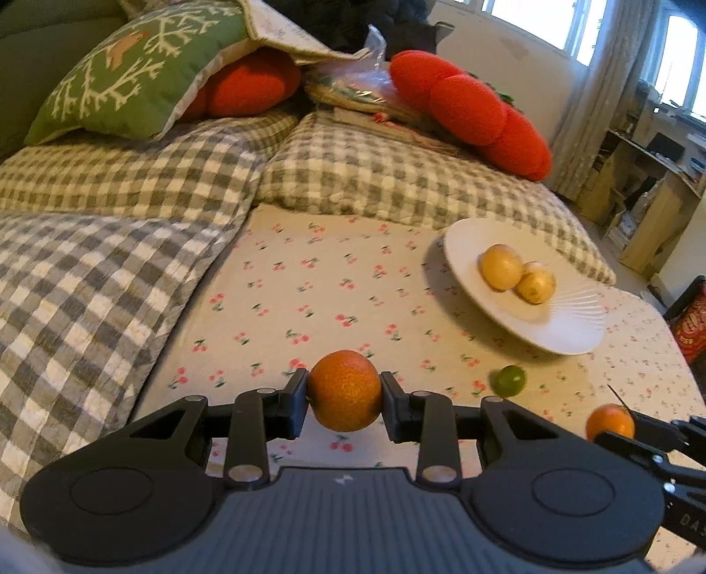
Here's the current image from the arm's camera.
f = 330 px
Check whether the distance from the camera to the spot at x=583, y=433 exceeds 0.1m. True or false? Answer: True.
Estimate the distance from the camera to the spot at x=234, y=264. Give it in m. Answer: 0.306
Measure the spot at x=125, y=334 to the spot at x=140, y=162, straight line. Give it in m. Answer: 0.239
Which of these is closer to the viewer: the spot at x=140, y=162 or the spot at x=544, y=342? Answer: spot at x=544, y=342
